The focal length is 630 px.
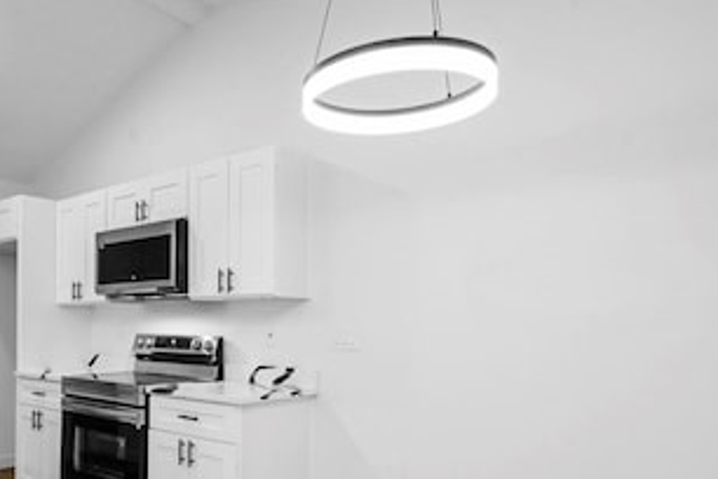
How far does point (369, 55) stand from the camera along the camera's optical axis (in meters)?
1.89

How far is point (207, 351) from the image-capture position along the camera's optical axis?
12.6 feet

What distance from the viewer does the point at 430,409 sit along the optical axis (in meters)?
3.17

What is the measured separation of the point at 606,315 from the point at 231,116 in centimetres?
241

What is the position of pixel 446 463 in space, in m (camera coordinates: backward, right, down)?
(-3.10, 0.40, 1.08)

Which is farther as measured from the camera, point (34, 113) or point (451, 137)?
point (34, 113)

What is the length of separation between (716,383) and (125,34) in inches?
150

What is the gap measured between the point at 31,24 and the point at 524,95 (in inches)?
115

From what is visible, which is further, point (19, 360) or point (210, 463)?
point (19, 360)

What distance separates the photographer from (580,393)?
9.44ft

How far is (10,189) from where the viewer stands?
5.23m

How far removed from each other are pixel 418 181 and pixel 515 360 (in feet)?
3.20

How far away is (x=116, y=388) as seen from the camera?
11.0ft

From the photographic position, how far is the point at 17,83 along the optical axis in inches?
166

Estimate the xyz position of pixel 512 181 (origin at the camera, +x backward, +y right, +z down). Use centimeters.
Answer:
(-314, 64, -23)

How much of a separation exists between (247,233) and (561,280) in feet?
5.04

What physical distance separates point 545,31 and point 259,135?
1.59 m

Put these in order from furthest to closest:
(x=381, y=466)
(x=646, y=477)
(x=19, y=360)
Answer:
(x=19, y=360), (x=381, y=466), (x=646, y=477)

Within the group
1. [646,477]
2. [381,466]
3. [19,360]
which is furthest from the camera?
[19,360]

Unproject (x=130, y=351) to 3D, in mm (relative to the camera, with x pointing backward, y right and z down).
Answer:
(-4301, -1661, 803)

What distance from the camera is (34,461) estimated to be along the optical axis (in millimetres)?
3814

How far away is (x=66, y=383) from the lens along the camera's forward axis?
141 inches

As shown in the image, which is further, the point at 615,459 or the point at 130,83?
the point at 130,83
